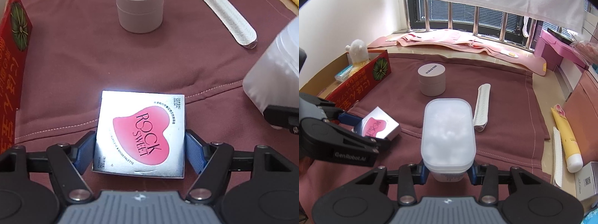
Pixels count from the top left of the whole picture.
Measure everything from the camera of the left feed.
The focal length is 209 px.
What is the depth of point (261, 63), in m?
0.141
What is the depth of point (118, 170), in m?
0.133
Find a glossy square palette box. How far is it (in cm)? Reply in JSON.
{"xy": [141, 135], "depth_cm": 14.2}
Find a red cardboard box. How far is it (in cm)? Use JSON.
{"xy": [1, 88], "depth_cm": 15.8}
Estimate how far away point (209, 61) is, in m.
0.213
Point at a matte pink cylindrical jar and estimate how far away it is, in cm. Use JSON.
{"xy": [140, 6], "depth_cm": 20.8}
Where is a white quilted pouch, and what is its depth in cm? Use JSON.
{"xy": [227, 15], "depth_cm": 24.2}
